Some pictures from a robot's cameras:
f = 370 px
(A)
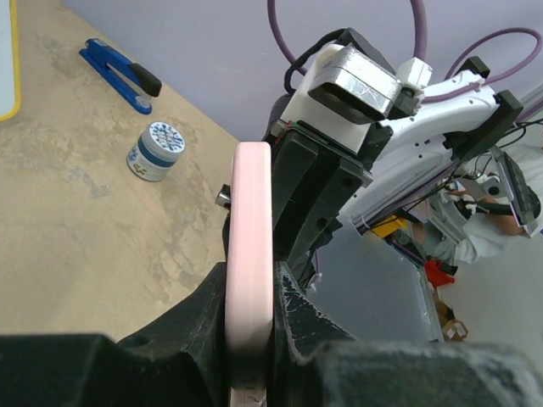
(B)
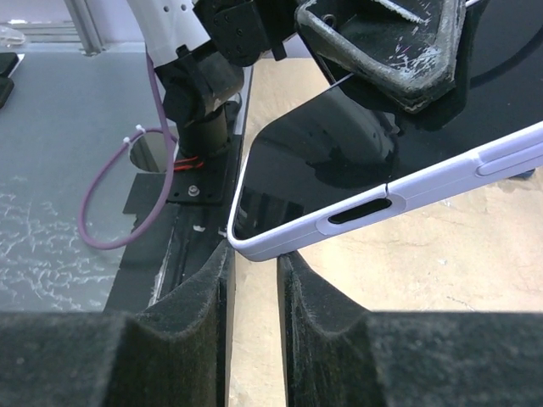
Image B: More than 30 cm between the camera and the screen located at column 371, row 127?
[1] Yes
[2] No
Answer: 2
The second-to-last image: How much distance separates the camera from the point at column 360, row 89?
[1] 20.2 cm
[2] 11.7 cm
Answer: 1
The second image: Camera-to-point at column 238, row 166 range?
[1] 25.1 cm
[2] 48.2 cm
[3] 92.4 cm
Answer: 2
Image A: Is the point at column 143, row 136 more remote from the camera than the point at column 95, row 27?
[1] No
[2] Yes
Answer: 1
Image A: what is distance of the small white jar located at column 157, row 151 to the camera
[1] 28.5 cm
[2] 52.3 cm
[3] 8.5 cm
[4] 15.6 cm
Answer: 2
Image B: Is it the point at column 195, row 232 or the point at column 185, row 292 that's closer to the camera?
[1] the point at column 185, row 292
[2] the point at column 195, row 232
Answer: 1
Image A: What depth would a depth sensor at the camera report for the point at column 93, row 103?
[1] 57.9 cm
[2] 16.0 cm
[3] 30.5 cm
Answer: 1
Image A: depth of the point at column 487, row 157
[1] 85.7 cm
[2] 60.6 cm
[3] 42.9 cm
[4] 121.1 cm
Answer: 1
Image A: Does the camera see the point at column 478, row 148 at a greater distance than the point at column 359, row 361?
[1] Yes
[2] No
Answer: 1
